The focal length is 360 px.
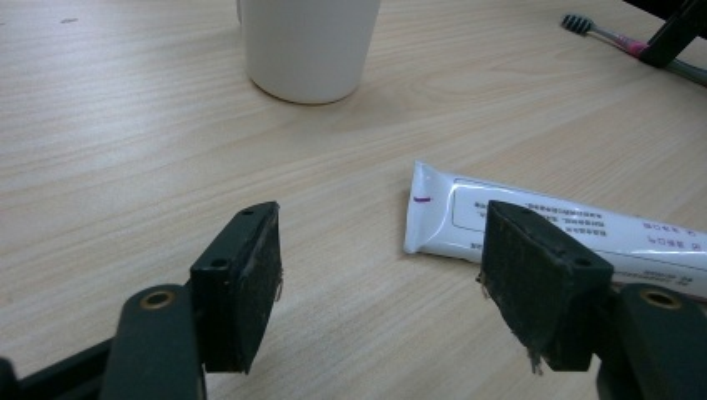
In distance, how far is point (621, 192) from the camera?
0.20 metres

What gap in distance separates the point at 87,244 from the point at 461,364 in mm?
137

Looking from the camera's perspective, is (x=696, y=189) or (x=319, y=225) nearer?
(x=319, y=225)

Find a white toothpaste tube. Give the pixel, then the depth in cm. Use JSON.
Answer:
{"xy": [597, 230], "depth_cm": 14.6}

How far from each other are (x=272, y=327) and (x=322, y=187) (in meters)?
0.07

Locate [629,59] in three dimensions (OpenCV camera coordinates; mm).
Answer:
(265, -135, 343)

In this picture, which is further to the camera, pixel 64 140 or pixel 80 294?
pixel 64 140

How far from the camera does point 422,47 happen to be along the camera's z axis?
0.28 meters

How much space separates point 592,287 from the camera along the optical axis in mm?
66

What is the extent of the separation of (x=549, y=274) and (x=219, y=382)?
0.299 ft

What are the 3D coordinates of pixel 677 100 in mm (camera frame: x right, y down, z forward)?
(273, -84, 301)

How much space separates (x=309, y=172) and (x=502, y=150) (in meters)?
0.12

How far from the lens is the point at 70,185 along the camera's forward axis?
14.1 cm

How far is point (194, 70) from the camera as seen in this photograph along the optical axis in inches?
8.11

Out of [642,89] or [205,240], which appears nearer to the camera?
[205,240]

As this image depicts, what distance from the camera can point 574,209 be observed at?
0.15m

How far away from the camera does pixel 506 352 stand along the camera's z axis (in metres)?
0.13

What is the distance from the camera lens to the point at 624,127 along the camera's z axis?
255 millimetres
